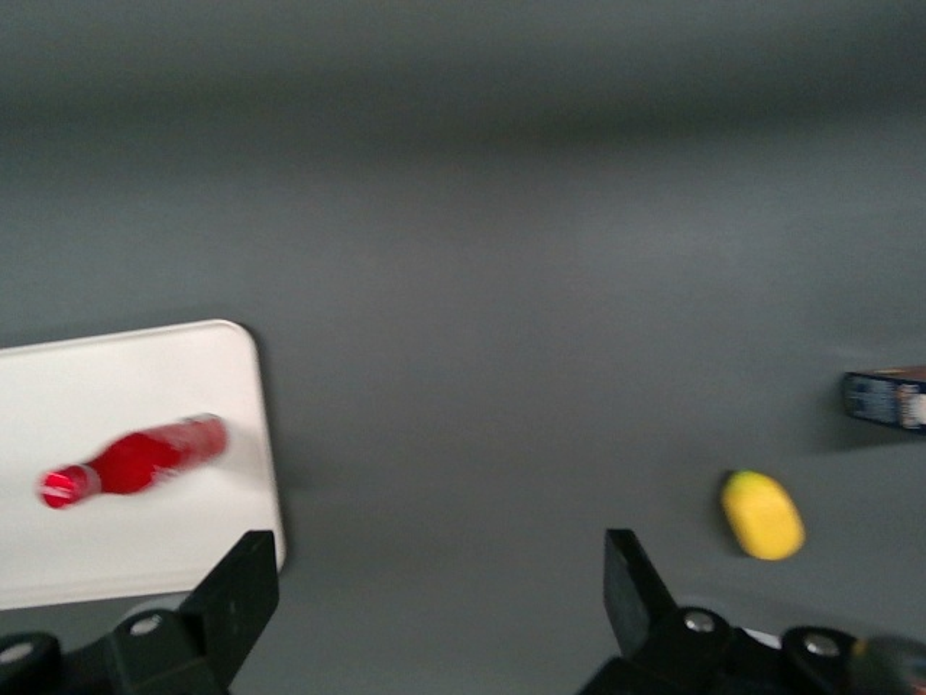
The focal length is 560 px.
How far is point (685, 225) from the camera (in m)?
0.52
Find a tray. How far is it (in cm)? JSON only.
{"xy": [73, 394], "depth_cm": 56.0}
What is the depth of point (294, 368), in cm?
54.8
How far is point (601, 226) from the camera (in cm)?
52.8
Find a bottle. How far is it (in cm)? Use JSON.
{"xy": [142, 456], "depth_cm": 41.9}
